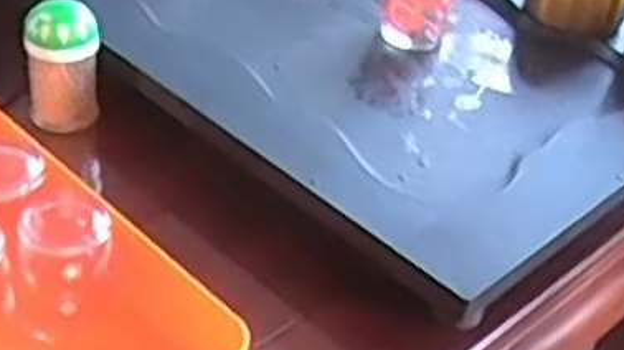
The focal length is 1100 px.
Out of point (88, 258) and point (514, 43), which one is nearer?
point (88, 258)

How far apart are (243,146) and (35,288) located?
160 mm

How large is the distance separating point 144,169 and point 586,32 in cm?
34.2

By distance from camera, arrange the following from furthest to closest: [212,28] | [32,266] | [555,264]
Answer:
1. [212,28]
2. [555,264]
3. [32,266]

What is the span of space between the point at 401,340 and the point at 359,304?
0.036m

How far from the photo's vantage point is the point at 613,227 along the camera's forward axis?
2.357 feet

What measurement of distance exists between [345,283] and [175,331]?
13.5 centimetres

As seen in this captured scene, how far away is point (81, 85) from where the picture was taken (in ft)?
2.463

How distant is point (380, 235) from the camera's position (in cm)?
62.7

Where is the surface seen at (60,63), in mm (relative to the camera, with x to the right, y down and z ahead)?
(-168, -74, 732)

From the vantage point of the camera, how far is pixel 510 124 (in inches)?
28.97

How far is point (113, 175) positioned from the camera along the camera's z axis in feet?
2.652

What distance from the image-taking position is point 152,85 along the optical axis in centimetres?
72.6

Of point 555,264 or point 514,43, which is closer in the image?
point 555,264

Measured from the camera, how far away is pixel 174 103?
717mm

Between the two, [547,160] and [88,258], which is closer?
[88,258]

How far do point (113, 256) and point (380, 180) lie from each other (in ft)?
0.549

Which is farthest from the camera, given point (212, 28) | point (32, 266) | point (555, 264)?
point (212, 28)

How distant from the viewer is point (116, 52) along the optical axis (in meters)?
0.744

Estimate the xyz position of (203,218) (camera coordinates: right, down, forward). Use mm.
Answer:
(-75, 30, 761)

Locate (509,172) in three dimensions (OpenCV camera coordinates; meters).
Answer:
(0.123, -0.002, 0.690)

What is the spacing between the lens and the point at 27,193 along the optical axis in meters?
0.612

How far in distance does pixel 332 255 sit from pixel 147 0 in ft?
0.796
